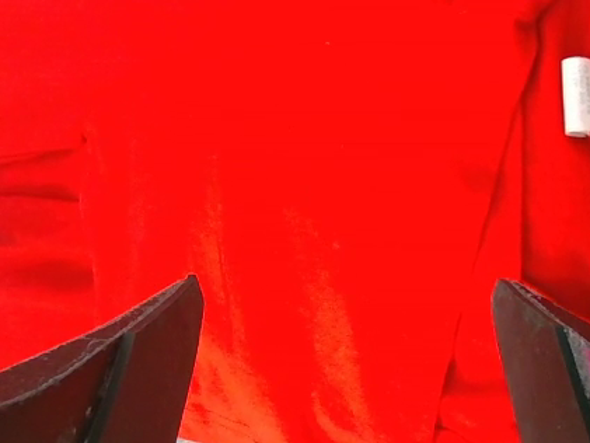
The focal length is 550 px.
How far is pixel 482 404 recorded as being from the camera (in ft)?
0.68

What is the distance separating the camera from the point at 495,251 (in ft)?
0.65

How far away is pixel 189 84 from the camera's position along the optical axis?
0.759ft

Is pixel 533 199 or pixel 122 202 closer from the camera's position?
pixel 533 199

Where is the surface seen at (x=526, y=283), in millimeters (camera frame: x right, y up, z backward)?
(87, -24, -199)

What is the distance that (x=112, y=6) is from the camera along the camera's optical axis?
0.782 ft

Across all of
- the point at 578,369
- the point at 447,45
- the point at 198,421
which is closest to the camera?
the point at 578,369

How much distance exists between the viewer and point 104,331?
111 mm

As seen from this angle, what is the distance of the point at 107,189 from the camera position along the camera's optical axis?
0.26 meters

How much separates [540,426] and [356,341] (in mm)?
114

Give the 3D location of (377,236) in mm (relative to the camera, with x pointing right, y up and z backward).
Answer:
(33, -6, -213)

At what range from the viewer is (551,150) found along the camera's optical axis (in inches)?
7.40

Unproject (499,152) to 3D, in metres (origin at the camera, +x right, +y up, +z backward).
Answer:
(0.076, 0.026, -0.195)

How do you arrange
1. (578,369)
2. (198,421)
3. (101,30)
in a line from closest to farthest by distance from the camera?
(578,369) < (101,30) < (198,421)

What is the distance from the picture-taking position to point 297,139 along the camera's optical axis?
0.22 metres

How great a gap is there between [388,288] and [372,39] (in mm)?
95

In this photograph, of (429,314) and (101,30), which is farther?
(101,30)

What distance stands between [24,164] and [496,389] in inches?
9.36

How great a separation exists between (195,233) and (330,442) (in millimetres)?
105

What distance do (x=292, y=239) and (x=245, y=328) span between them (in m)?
0.04

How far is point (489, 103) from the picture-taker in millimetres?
193

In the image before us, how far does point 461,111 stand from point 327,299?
0.09 metres

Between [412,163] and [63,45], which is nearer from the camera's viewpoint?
[412,163]
